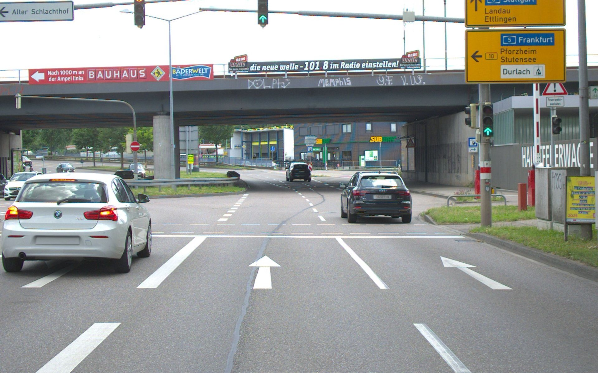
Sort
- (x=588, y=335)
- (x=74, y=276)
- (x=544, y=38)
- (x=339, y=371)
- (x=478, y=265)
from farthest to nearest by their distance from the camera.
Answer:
(x=544, y=38)
(x=478, y=265)
(x=74, y=276)
(x=588, y=335)
(x=339, y=371)

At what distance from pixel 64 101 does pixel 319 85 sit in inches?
680

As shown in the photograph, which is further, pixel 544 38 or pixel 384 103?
pixel 384 103

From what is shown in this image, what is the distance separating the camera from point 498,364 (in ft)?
27.6

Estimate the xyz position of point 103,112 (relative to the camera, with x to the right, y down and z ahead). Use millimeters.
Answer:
(-13147, -4718, 72489)

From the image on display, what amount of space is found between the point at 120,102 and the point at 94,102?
1.71 meters

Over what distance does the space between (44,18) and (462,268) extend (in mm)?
14446

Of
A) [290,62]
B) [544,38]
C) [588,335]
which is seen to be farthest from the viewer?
[290,62]

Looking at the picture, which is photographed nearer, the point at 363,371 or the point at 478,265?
the point at 363,371

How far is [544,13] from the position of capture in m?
26.4

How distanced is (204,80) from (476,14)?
42.1 meters

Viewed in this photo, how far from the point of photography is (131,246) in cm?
1477

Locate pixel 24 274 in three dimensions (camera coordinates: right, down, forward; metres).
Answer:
(-3.76, 1.27, 14.73)

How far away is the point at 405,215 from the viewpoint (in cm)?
2926

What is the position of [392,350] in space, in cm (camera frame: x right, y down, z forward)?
(81, 141, 906)

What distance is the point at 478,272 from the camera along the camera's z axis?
15.8 meters

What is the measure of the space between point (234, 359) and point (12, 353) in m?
1.81

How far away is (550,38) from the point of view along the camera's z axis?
2647 cm

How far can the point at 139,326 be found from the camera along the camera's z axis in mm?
10176

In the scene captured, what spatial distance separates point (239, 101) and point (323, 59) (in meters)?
6.53

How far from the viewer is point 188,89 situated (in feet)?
222

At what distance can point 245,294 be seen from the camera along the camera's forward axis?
1286 centimetres

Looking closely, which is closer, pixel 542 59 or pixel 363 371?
pixel 363 371
